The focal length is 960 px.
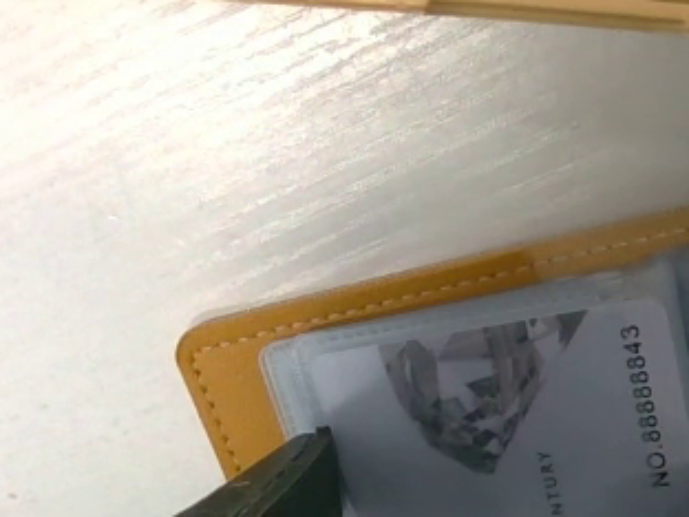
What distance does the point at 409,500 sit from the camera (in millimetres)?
146

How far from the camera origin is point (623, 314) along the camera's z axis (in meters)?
0.130

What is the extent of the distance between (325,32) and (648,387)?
0.223ft

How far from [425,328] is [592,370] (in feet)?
0.083

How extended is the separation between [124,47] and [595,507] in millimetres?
96

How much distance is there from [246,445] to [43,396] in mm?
34

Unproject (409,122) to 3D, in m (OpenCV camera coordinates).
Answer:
(0.010, -0.019, 0.142)

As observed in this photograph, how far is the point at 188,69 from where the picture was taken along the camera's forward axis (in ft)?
0.487

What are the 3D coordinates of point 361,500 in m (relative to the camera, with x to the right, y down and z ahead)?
(0.003, 0.037, 0.148)

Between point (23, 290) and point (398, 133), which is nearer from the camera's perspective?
point (398, 133)

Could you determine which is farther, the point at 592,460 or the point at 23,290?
the point at 23,290

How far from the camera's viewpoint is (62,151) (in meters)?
0.157

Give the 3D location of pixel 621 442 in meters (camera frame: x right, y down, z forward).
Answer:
(0.040, 0.027, 0.135)

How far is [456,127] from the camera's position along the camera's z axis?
141 millimetres

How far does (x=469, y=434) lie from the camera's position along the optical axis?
14.1cm

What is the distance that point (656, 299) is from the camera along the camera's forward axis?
12.9 cm

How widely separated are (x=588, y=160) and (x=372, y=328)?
0.134ft

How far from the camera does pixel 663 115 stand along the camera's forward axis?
0.133 meters

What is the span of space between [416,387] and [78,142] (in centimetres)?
6.2

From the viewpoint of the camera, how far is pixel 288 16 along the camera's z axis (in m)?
0.143
